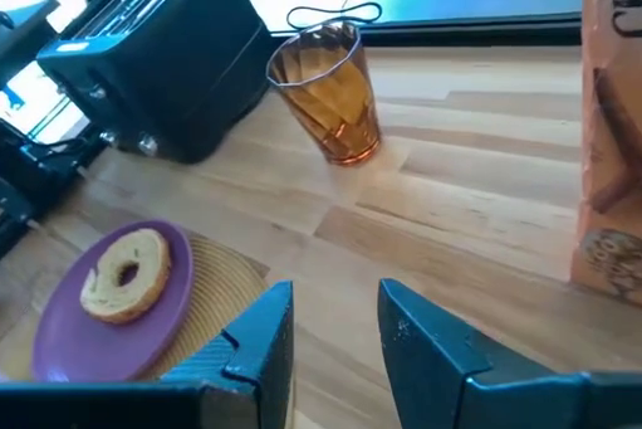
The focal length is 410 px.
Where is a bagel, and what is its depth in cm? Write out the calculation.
Pixel: (116, 301)
Edge pixels: (98, 319), (161, 235)
Span in pixels = √((161 - 98)² + (319 - 235)²) = 105 px
True span ≈ 10.3 cm
Distance from the camera = focal length · true span / span in pixels = 410 · 10.3 / 105 = 40.2 cm
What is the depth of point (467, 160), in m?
0.365
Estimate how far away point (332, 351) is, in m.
0.316
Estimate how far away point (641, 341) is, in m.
0.239
